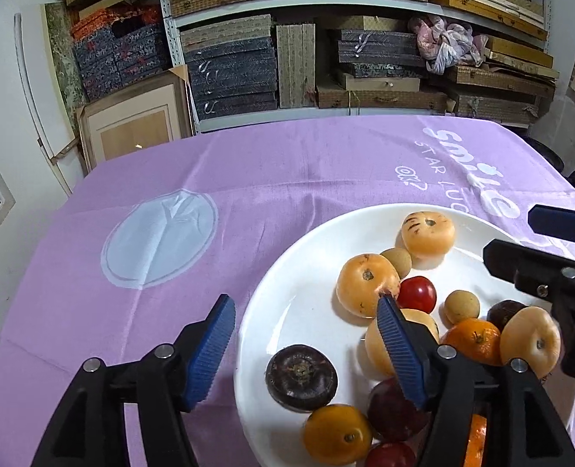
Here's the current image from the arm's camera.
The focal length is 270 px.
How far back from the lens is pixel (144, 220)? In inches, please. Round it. Pixel (144, 220) lies at roughly 12 in from the camera.
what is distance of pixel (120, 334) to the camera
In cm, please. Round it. The camera is separated from pixel (120, 334) by 20 cm.
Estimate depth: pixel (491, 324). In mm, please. In this image, the depth of pixel (491, 324) is roughly 125 mm.
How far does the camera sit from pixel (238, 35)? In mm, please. The range from the camera to pixel (238, 35) is 875 mm.
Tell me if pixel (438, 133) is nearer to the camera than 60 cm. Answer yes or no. Yes.
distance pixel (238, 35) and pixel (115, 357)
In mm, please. The 3D distance between pixel (238, 35) and pixel (115, 357) comes to 1153 mm.
